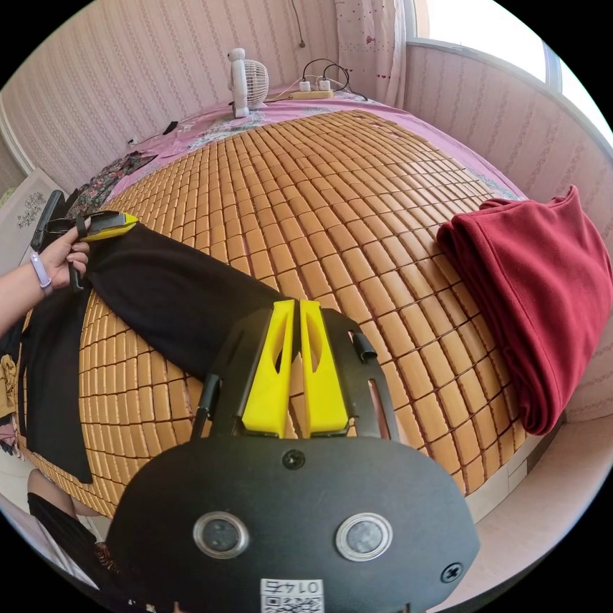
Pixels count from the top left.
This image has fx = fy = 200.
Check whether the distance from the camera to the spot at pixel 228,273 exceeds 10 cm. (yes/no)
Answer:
Yes.
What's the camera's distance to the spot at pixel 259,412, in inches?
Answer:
2.4 in.
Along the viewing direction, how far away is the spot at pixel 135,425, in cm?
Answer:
14.3 cm.
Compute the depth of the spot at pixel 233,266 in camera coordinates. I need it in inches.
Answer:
8.3 in.
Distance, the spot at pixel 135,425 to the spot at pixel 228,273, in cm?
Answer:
19.9 cm.
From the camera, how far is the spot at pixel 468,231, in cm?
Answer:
14.8 cm.
